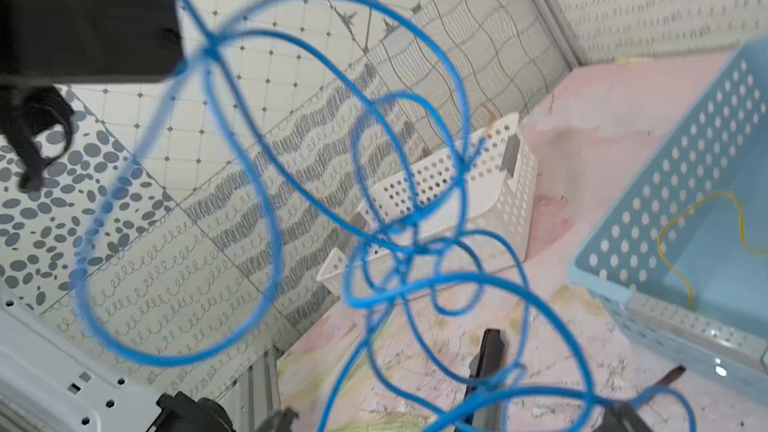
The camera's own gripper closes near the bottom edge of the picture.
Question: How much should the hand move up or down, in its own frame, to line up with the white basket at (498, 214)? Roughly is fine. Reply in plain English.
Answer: It's 174 millimeters down in the gripper's frame.

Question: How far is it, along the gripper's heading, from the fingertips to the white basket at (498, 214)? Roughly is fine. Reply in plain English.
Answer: 357 millimeters ahead.

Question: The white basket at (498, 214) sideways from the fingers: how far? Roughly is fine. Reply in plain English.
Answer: Roughly 55 millimeters right.

